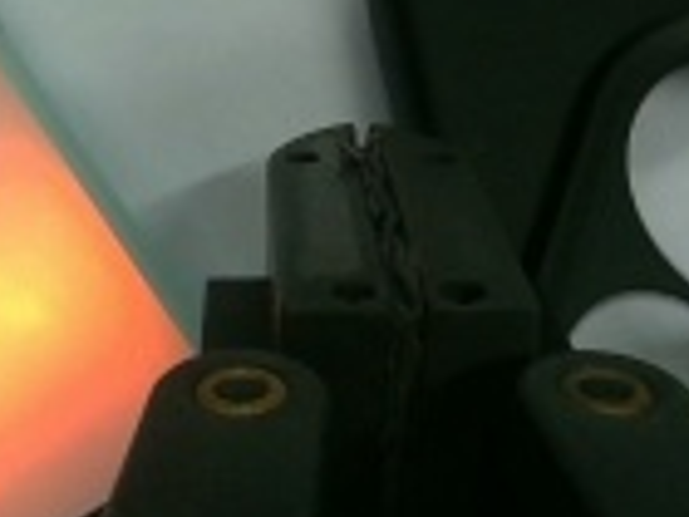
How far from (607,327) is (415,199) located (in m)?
0.031

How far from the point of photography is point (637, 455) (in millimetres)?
65

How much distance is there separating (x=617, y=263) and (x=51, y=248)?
0.057 meters

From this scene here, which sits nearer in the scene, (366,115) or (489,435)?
(489,435)

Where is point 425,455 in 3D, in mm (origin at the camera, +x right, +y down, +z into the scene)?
(5, 14, 76)

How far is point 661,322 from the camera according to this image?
4.25 inches

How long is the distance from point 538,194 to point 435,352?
3.6cm

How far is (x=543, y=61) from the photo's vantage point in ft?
0.361

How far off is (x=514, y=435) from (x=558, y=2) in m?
0.057

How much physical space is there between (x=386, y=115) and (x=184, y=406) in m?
0.059

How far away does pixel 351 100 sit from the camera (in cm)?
11.8

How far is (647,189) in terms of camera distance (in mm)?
113

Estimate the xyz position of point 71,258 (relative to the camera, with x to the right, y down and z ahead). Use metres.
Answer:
(-0.028, 0.000, 0.109)

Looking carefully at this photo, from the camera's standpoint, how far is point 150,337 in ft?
0.353

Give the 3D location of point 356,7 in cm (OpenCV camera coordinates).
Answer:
(0.1, -2.9, 12.2)

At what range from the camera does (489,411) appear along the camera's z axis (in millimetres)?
76

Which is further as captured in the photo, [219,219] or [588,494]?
[219,219]

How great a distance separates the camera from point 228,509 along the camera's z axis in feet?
0.193

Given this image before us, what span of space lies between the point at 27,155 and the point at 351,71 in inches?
1.46

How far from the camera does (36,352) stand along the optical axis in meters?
0.106

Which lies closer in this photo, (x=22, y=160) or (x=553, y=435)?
(x=553, y=435)
